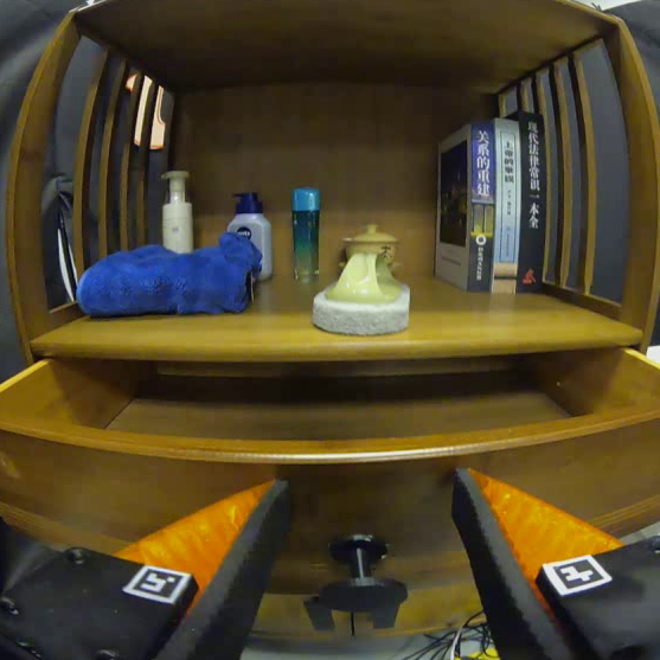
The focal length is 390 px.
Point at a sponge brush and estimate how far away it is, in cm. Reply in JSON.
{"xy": [348, 318], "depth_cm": 28.3}
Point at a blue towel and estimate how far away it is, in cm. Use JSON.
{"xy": [148, 280], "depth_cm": 30.4}
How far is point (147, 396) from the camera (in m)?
0.40
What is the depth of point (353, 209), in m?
0.59
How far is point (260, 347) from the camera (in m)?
0.26
